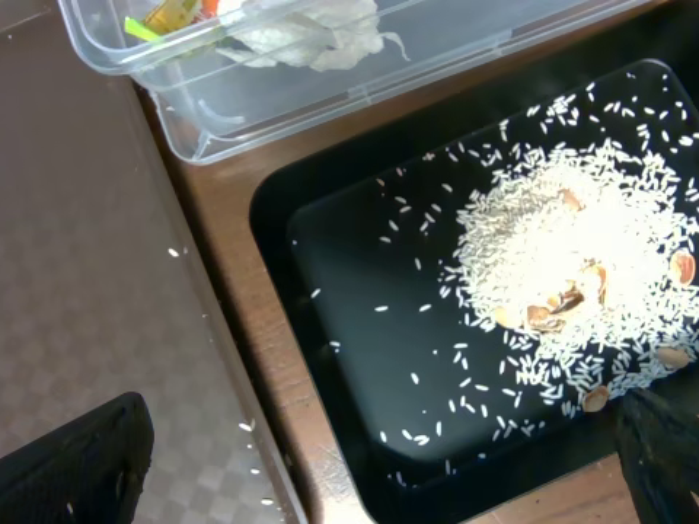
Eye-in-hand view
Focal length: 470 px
The approach depth from the fingertips to the black tray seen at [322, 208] is about 190 millimetres.
Measured sideways from the fingers, the position of the black tray is 31 millimetres left.
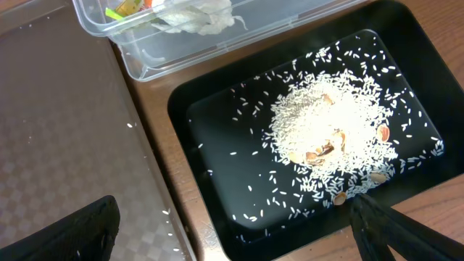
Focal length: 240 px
The approach depth from the fingertips to the black tray seen at [384, 17] is about 215 millimetres.
Measured sideways from the fingers, the position of the black tray seen at [384, 17] is 170 millimetres right.
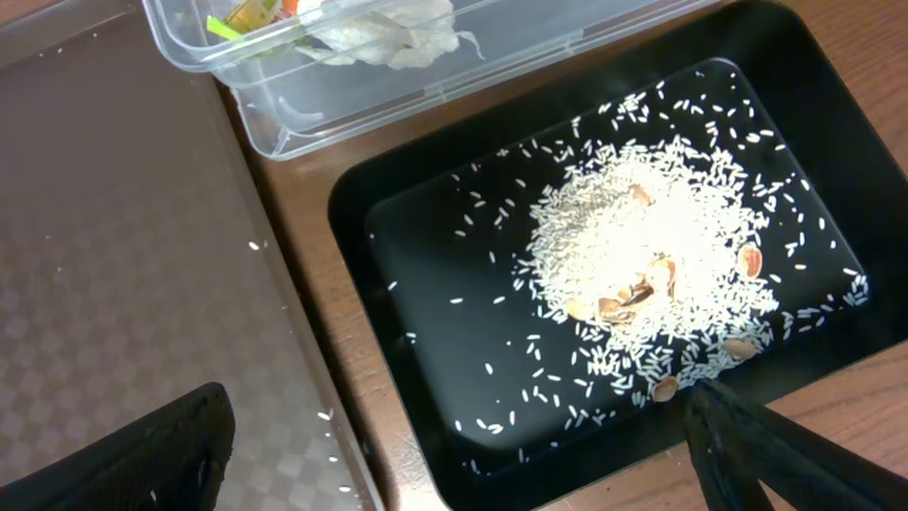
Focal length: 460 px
The approach depth from the fingertips to the black tray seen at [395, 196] is about 192 millimetres.
Measured sideways from the fingers, the position of the black tray is 34 millimetres left.
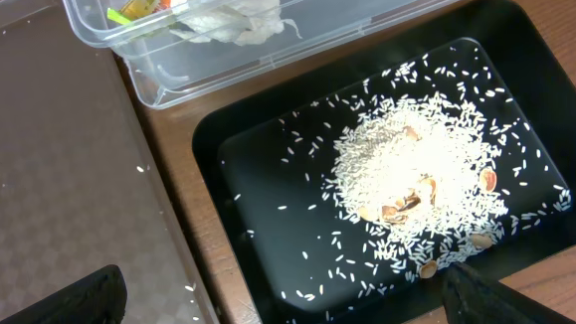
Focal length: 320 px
The approach depth from the fingertips to the black tray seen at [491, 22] is about 215 millimetres.
Measured sideways from the fingers, the position of the black tray is 171 millimetres right.
